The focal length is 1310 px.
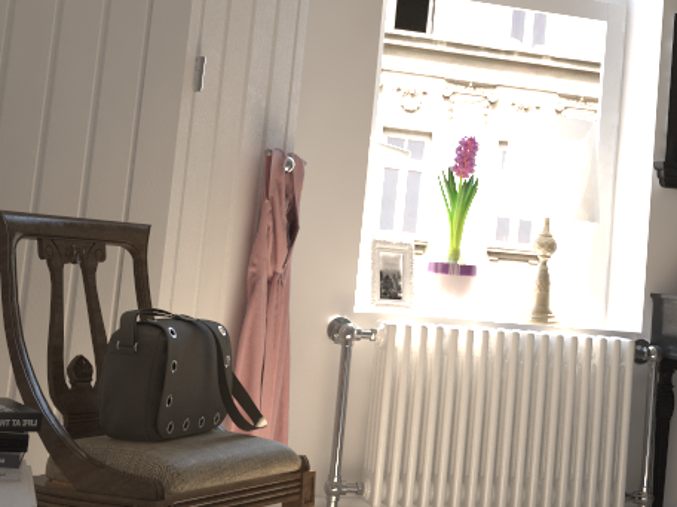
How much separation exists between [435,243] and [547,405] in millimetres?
646

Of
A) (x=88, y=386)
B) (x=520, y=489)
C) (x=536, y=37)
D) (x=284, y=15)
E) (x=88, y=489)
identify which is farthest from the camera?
(x=536, y=37)

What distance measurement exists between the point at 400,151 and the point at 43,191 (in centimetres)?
140

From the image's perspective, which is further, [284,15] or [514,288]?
[514,288]

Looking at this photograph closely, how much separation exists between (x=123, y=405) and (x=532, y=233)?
7.02 ft

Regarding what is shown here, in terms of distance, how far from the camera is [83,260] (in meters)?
2.81

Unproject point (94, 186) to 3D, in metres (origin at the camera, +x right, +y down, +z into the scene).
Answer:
(-0.57, -0.16, 3.10)

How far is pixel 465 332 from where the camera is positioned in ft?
12.7

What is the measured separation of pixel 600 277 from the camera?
4.40 m

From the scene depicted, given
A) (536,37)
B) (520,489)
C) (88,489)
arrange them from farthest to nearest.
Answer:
(536,37)
(520,489)
(88,489)

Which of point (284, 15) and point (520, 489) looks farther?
point (520, 489)

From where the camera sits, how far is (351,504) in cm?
393

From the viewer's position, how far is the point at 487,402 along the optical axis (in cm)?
392

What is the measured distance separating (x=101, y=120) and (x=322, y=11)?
1.03 m

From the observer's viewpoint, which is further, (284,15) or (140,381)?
(284,15)

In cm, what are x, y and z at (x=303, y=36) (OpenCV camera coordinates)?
(-10, -60, 358)

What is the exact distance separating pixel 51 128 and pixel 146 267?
418mm

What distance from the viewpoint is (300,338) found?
12.8 ft

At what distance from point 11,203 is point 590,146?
186 centimetres

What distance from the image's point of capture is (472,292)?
13.4 feet

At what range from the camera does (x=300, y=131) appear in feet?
12.7

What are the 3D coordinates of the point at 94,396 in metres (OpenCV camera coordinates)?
(-0.50, 0.29, 2.78)

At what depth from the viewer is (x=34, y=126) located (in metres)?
3.06
